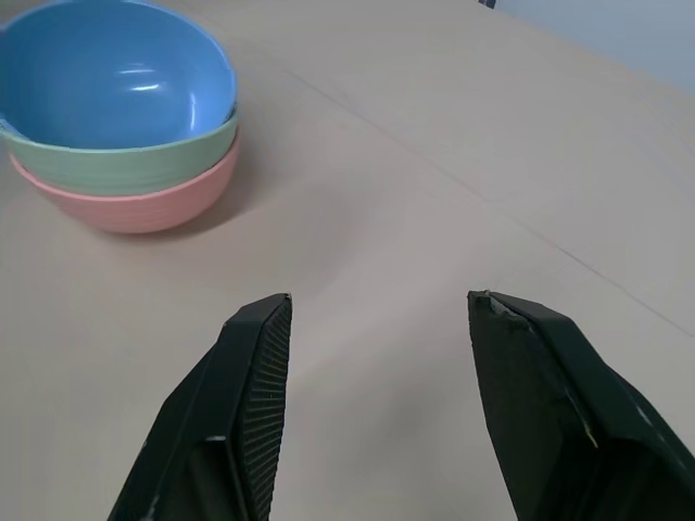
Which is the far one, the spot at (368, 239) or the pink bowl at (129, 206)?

The spot at (368, 239).

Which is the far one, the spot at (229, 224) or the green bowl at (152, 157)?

The spot at (229, 224).

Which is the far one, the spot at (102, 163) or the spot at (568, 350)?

The spot at (102, 163).

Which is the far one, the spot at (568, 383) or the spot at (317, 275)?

The spot at (317, 275).

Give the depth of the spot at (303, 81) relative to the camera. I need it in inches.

17.0 inches.

